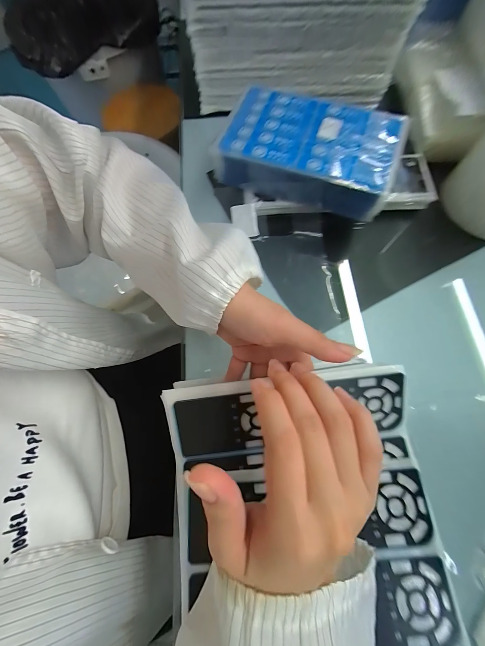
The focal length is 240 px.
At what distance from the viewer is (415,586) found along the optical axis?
0.19 meters

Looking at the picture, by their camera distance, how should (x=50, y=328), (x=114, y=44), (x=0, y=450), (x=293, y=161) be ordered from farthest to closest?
(x=114, y=44), (x=293, y=161), (x=50, y=328), (x=0, y=450)

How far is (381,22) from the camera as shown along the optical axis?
0.28m

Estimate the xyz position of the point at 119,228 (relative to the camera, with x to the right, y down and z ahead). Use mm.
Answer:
(-104, -79, 206)

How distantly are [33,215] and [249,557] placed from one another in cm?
29.4

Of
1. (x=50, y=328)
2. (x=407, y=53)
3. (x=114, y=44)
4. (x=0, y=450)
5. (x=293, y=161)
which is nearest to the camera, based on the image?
(x=0, y=450)

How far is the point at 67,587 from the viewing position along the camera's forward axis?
0.19 meters

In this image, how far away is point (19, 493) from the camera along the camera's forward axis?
17.8cm

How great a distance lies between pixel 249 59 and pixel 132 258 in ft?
1.08

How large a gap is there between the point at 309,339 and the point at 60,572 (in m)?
0.26

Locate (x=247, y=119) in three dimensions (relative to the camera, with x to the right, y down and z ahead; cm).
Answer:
(0.6, -23.7, 28.4)

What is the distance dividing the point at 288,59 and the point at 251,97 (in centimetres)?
9.3

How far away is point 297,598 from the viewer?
0.12 meters

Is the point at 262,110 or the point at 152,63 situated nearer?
the point at 262,110

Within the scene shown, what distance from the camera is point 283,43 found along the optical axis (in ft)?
1.00

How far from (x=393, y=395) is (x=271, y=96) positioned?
14.03 inches

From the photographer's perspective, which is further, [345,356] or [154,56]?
[154,56]

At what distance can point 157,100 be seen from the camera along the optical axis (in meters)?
0.86

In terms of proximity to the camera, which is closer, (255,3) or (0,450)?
(0,450)

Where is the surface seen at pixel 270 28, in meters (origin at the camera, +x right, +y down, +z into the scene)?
(0.033, -0.350, 0.290)

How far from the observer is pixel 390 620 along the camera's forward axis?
182mm

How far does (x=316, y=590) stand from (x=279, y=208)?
34.5 cm

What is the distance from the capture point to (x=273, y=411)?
133 mm
